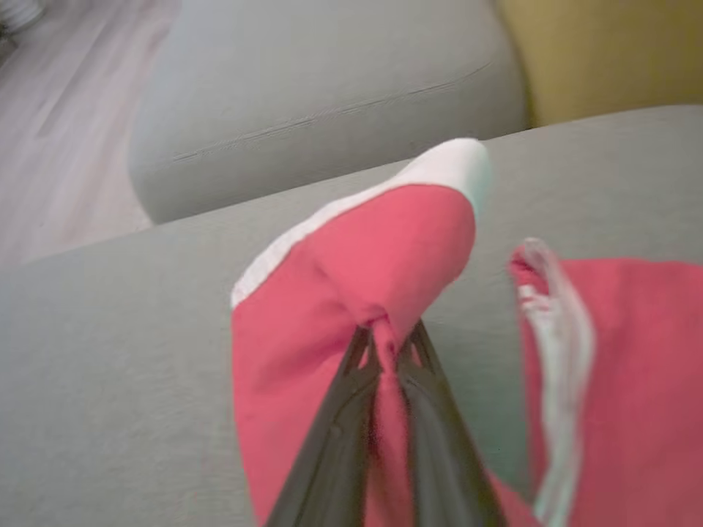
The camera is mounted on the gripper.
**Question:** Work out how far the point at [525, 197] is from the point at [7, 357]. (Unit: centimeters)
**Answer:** I'd say 46 centimeters.

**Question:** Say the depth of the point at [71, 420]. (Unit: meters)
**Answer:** Somewhere near 0.26 meters.

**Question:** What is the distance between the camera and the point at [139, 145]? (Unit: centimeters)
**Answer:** 51 centimeters, roughly.

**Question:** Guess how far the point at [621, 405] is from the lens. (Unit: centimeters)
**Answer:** The point at [621, 405] sits about 15 centimeters away.

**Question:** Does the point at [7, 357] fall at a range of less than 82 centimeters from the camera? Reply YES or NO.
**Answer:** YES

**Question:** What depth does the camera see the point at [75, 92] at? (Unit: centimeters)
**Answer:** It's 188 centimeters away.

